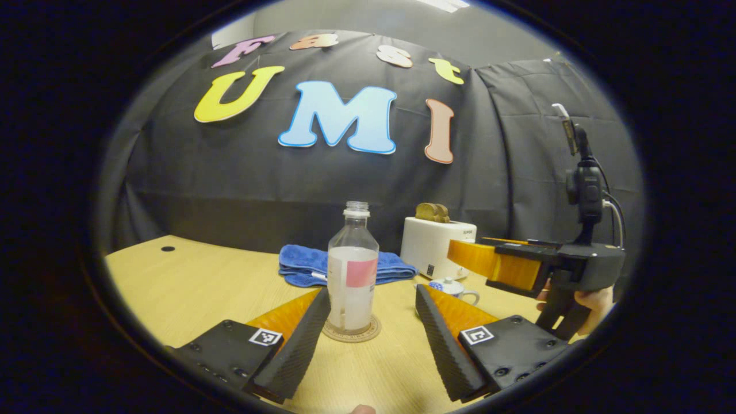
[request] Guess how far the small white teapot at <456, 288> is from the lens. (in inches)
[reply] Approximately 9.6 in.
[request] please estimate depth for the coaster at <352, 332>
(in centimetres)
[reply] Maybe 20.6 cm.
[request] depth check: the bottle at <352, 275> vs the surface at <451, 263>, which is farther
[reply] The surface at <451, 263>, by depth.
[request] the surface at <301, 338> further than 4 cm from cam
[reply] yes
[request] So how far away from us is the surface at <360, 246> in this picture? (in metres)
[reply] About 0.194 m.
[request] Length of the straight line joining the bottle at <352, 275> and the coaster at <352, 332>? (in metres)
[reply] Around 0.113 m.
